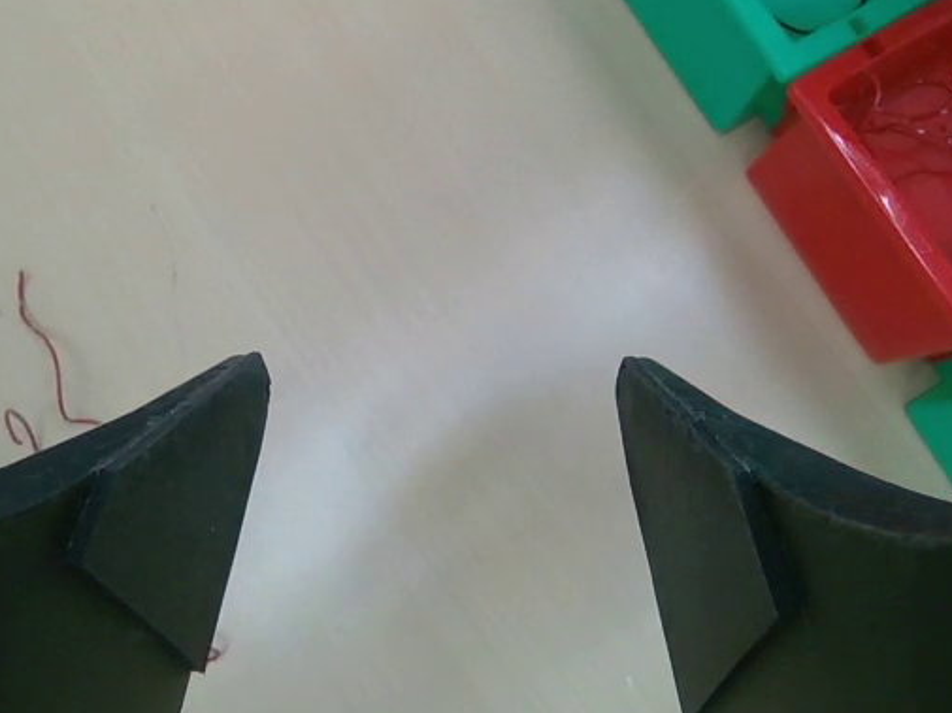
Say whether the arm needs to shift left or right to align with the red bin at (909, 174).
The red bin at (909, 174) lies to the gripper's right.
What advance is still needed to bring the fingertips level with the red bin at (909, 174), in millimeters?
Measured along the approach axis, the fingertips are short of the red bin at (909, 174) by 163 millimeters.
